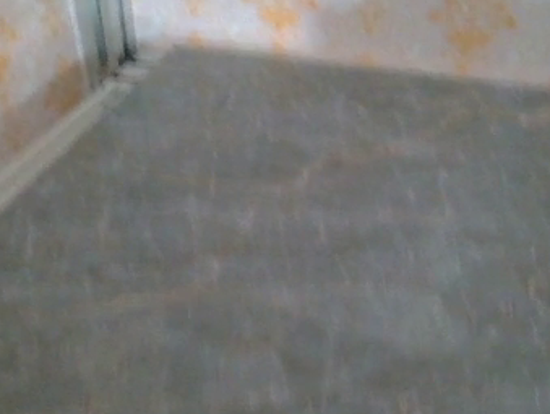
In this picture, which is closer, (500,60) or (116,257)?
(116,257)

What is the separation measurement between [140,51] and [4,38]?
0.131 metres

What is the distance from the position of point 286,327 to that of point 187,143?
0.161 meters

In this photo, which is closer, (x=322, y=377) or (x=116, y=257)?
(x=322, y=377)

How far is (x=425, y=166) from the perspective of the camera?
36.5cm

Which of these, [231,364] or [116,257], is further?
[116,257]

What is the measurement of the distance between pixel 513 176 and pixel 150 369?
226mm

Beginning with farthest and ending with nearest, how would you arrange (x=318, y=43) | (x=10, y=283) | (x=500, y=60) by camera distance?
(x=318, y=43), (x=500, y=60), (x=10, y=283)

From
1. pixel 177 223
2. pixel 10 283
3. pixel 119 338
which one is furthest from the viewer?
pixel 177 223

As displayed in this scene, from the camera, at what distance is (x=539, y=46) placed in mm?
449

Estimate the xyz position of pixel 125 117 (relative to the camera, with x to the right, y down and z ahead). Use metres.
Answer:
(-0.097, -0.058, 0.415)

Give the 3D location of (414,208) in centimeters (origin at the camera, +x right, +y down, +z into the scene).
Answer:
(7.2, 0.1, 33.1)

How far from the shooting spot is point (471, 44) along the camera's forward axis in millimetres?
463

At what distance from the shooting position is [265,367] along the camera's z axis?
248 millimetres

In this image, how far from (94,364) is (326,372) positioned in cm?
9.1

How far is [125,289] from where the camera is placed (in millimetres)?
284

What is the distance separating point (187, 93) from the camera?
0.443 m

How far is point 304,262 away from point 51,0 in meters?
0.317

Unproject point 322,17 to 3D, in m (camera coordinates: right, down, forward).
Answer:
(0.036, -0.144, 0.487)

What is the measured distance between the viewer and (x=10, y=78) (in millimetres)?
455

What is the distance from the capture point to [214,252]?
0.304 meters

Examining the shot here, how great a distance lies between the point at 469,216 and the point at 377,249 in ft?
0.185

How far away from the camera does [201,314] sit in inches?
10.68
